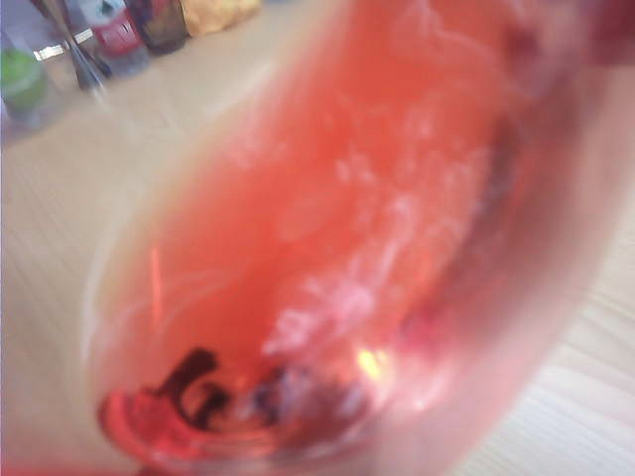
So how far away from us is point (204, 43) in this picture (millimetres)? 775 millimeters
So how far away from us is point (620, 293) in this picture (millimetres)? 260 millimeters
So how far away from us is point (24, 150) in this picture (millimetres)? 601 millimeters
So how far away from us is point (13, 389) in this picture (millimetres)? 310 millimeters
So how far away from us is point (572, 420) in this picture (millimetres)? 215 millimeters
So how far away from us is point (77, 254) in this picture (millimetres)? 402 millimeters
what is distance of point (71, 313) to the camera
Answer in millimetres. 352 millimeters
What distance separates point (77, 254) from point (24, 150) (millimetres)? 298 millimeters
